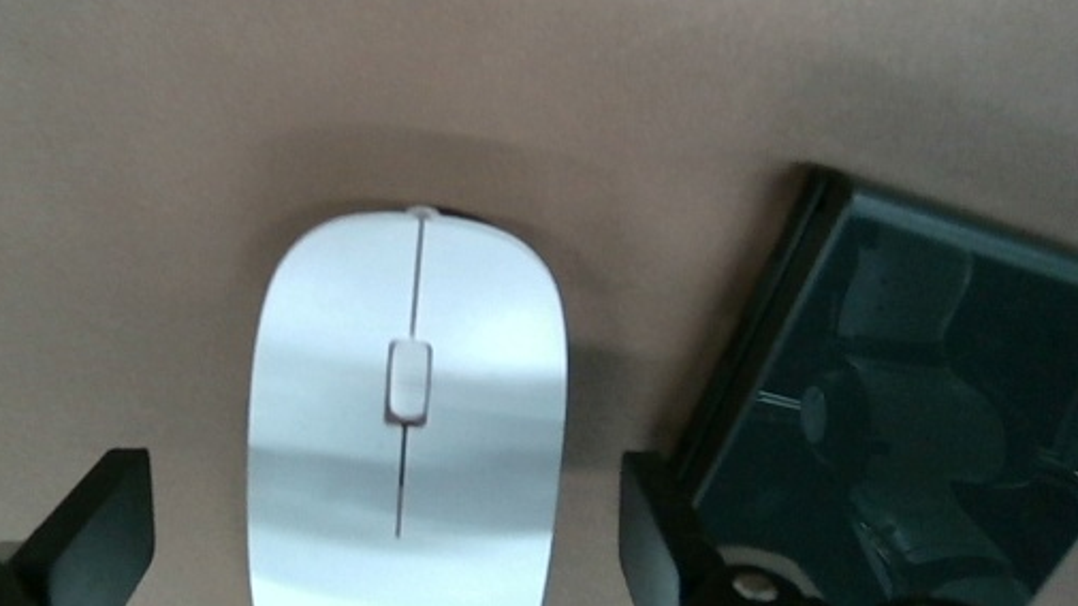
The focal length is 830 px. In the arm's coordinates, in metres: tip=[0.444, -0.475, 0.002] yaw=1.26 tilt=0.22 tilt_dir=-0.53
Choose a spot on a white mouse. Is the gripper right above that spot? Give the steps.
White mouse: pixel (408, 451)
Spot straight below the gripper: (386, 503)
Offset right in the image ≈ 0.006 m
Offset up in the image ≈ 0.023 m
Image right, in the arm's axes = (cos(yaw), sin(yaw)) = (cos(1.26), sin(1.26)) = (0.306, 0.952)
Image up, in the arm's axes = (-sin(yaw), cos(yaw)) = (-0.952, 0.306)
Move = offset right × image right + offset up × image up = 0.006 × (0.306, 0.952) + 0.023 × (-0.952, 0.306) = (-0.020, 0.013) m
New position = tip + move = (0.444, -0.475) + (-0.020, 0.013) = (0.424, -0.462) m
Length of the move = √((-0.020)² + 0.013²) = 0.024 m
Lined up (within 0.02 m)? 0.024 ≥ 0.02, so no
